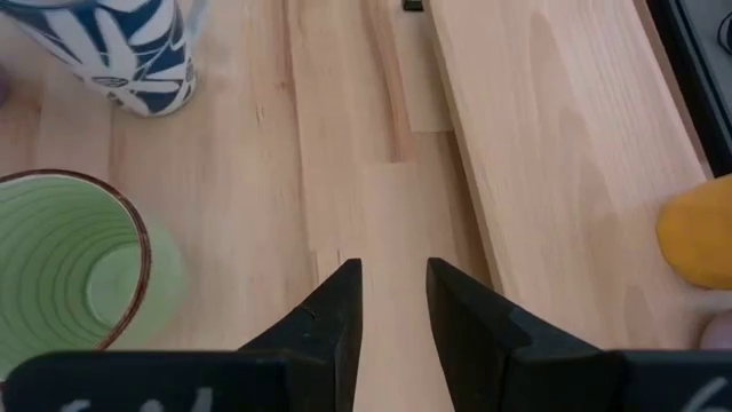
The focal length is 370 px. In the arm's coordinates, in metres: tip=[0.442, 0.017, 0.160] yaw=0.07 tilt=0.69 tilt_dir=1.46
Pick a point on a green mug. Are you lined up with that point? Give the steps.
Green mug: pixel (63, 263)
Going straight down, the gripper lands at: (345, 307)
Error right in the image ≈ -0.164 m
Error up in the image ≈ 0.020 m
Image right, in the arm's axes = (cos(yaw), sin(yaw)) = (cos(0.07), sin(0.07)) = (0.998, 0.070)
Image up, in the arm's axes = (-sin(yaw), cos(yaw)) = (-0.070, 0.998)
Move = error right × image right + error up × image up = -0.164 × (0.998, 0.070) + 0.020 × (-0.070, 0.998) = (-0.165, 0.008) m
Target = tip + move = (0.442, 0.017) + (-0.165, 0.008) = (0.277, 0.025) m
Distance to move = √((-0.165)² + 0.008²) = 0.165 m
Lined up (within 0.02 m)? 0.165 ≥ 0.02, so no
